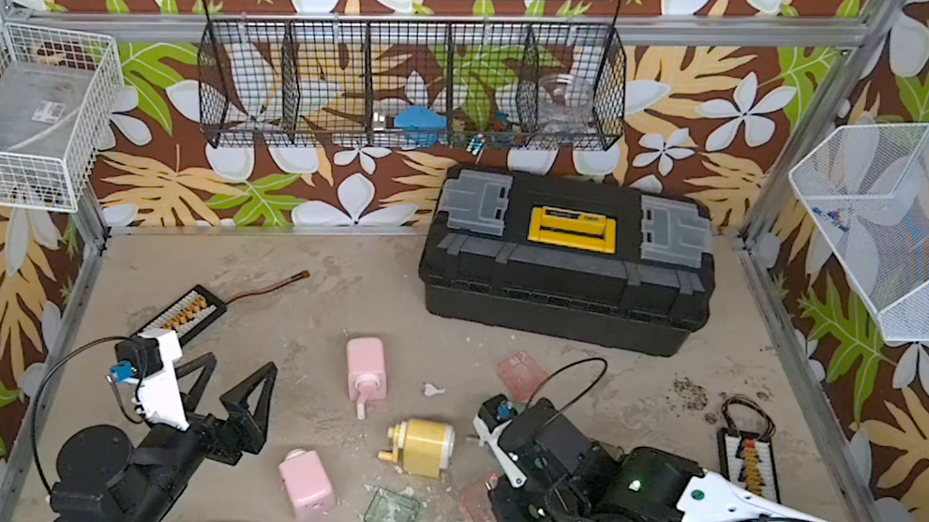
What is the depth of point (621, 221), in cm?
100.5
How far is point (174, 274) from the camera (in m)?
1.18
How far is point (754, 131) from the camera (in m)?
1.11
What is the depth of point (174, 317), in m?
1.09
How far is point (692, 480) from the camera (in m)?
0.56
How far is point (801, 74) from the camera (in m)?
1.03
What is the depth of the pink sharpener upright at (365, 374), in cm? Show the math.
Endpoints: (365, 335), (365, 414)
Actual span: about 11.4 cm
Apparent span = 414 - 335 = 79 px
Focal length: about 690 px
Distance = focal length * actual span / apparent span = 690 * 11.4 / 79 = 99.6 cm
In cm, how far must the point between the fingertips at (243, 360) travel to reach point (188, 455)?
12.0
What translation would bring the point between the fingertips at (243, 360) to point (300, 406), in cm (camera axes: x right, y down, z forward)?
2.0, 9.4, 29.9
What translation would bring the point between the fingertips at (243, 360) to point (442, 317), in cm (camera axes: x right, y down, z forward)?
23.7, -3.5, 38.7
